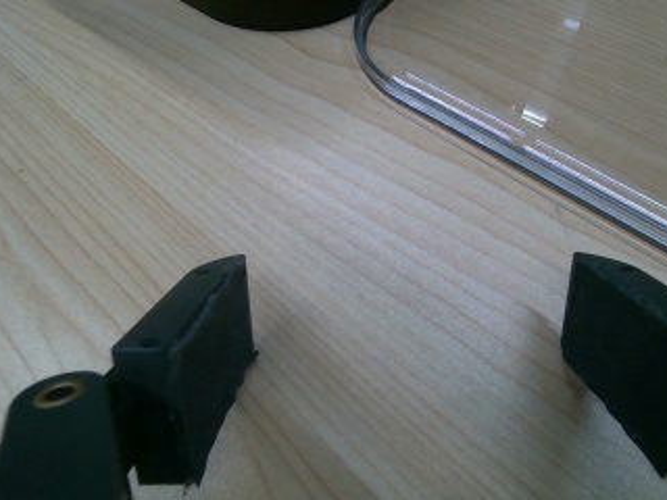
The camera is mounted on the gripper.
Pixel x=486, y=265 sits 11.2 centimetres from the camera.
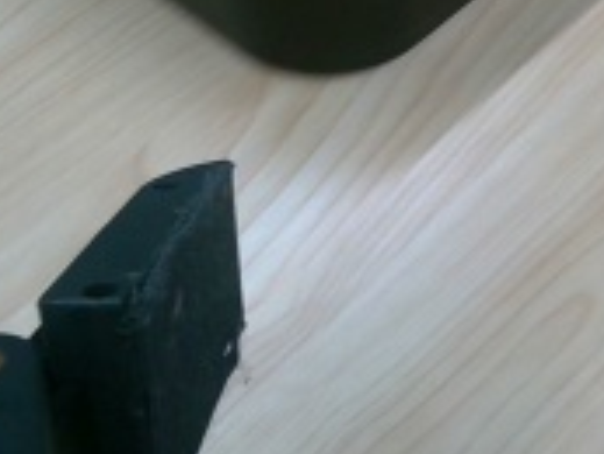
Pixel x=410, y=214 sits 21.9 centimetres from the camera.
